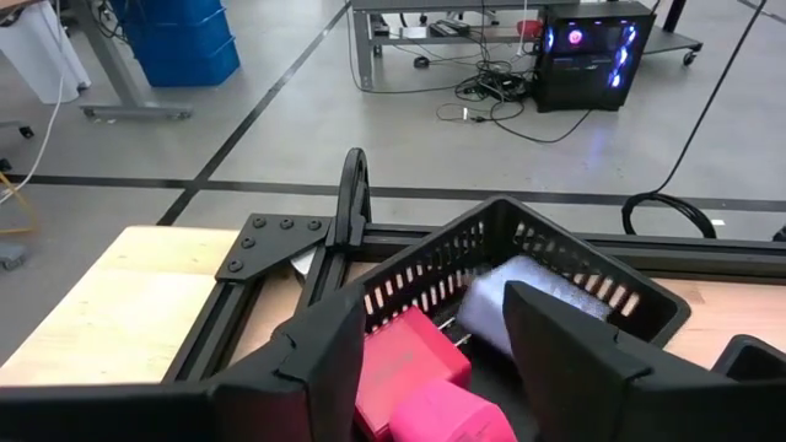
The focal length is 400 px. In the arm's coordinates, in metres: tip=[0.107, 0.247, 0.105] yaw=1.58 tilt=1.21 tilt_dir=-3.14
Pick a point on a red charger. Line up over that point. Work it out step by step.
Red charger: at (413, 356)
Going straight down, the gripper lands at: (420, 403)
Gap right in the image ≈ -0.002 m
Gap up in the image ≈ 0.029 m
Image right, in the arm's axes = (cos(yaw), sin(yaw)) = (cos(1.58), sin(1.58)) = (-0.009, 1.000)
Image up, in the arm's axes = (-sin(yaw), cos(yaw)) = (-1.000, -0.009)
Move = gap right · image right + gap up · image up = -0.002 · (-0.009, 1.000) + 0.029 · (-1.000, -0.009) = (-0.029, -0.002) m
New position = tip + move = (0.107, 0.247) + (-0.029, -0.002) = (0.078, 0.245) m
Distance to move = √((-0.029)² + (-0.002)²) = 0.029 m
Lined up to begin with (within 0.02 m)? 0.029 ≥ 0.02, so no
